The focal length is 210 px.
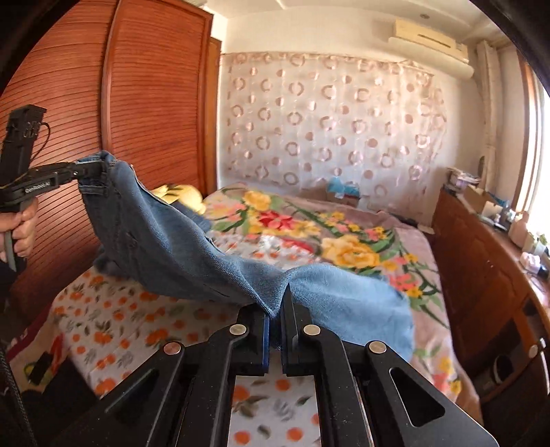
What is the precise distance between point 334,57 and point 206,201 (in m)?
1.730

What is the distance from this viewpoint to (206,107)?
1168 mm

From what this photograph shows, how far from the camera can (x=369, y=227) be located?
4.004 ft

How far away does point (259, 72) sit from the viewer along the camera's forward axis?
169.0 cm

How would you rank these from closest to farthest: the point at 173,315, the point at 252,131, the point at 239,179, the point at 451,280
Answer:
the point at 173,315
the point at 451,280
the point at 252,131
the point at 239,179

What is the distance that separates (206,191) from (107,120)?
2.958 ft

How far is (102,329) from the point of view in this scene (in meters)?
0.303

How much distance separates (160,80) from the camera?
0.757 metres

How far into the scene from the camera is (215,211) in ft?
3.703

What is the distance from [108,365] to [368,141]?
85.31 inches

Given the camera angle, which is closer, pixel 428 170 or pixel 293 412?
pixel 293 412

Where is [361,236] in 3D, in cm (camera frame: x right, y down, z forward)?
(49.3, -1.2, 113.2)

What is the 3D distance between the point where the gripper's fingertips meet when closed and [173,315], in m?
0.318

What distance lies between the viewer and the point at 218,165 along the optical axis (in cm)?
234.7

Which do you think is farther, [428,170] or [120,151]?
[428,170]

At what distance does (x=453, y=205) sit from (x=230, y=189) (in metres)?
1.844

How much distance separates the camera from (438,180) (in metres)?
1.562

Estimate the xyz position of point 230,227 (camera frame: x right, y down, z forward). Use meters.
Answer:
(-0.205, -0.054, 1.049)

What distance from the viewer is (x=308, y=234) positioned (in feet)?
3.633

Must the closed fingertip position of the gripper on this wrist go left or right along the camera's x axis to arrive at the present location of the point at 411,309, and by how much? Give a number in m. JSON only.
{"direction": "right", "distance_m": 0.540}

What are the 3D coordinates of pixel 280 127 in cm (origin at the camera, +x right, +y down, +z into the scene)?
(7.6, -107.5, 190.8)

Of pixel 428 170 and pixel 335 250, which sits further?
pixel 428 170

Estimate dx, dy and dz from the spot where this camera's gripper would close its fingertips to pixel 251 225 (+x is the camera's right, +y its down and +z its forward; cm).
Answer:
(-11.1, -10.4, 98.7)

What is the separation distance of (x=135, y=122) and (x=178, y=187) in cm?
43.0

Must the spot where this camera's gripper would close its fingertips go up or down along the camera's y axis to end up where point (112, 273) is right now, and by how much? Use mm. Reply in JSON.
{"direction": "down", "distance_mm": 51}

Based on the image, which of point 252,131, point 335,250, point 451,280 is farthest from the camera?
point 252,131

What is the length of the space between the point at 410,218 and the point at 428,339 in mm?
1622
